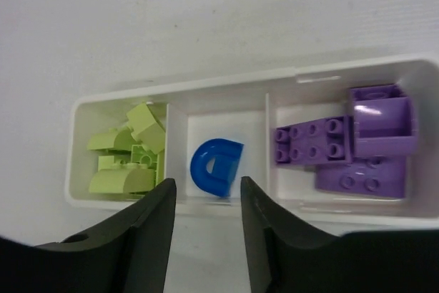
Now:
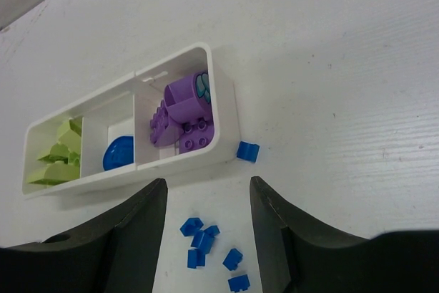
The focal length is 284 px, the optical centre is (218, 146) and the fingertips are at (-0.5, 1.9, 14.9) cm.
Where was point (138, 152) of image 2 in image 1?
[270, 177]
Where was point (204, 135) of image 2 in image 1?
[380, 176]
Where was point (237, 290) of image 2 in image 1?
out of view
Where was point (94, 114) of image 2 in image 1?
[185, 102]
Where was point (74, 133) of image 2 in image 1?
[158, 128]
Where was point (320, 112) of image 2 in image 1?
out of view
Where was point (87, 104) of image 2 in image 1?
[190, 92]
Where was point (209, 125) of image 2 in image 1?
[389, 163]
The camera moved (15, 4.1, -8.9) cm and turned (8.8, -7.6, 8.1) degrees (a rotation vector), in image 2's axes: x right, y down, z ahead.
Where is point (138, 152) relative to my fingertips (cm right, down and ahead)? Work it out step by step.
Same point in image 1: (270, 177)
Lens distortion: small
Without the rotation = (270, 177) rotated by (-8.8, 7.6, -8.1) degrees = (320, 213)
Parallax in x = 320 − 138 = 182 px
Pixels from centre = 320 − 218 = 102 px
Depth = (focal length × move right − pixels from centre × move ahead) ÷ parallax = (284 × 15 − 102 × (-8.9)) ÷ 182 = (4260 − (-907.8)) ÷ 182 = 5167.8 ÷ 182 = 28.4 cm
Right of the camera = (x − centre x) × depth ÷ focal length = (138 − 218) × 28.4 ÷ 284 = -8.0 cm
Down from the camera = (y − centre y) × depth ÷ focal length = (152 − 146) × 28.4 ÷ 284 = 0.6 cm
Offset = (right, down, depth) − fingertips = (-8.0, 0.6, 28.4) − (-0.5, 1.9, 14.9) = (-7.5, -1.3, 13.5) cm
Between the fingers? no
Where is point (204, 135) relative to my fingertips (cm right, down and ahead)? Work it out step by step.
Same point in image 1: (380, 176)
Lens distortion: small
Without the rotation = (380, 176) rotated by (-8.8, 7.6, -8.1) degrees = (445, 197)
Parallax in x = 445 − 204 = 241 px
Pixels from centre = 445 − 218 = 227 px
Depth = (focal length × move right − pixels from centre × move ahead) ÷ parallax = (284 × 15 − 227 × (-8.9)) ÷ 241 = (4260 − (-2020.3)) ÷ 241 = 6280.3 ÷ 241 = 26.1 cm
Right of the camera = (x − centre x) × depth ÷ focal length = (204 − 218) × 26.1 ÷ 284 = -1.3 cm
Down from the camera = (y − centre y) × depth ÷ focal length = (135 − 146) × 26.1 ÷ 284 = -1.0 cm
Offset = (right, down, depth) − fingertips = (-1.3, -1.0, 26.1) − (-0.5, 1.9, 14.9) = (-0.8, -2.9, 11.2) cm
Between the fingers? no
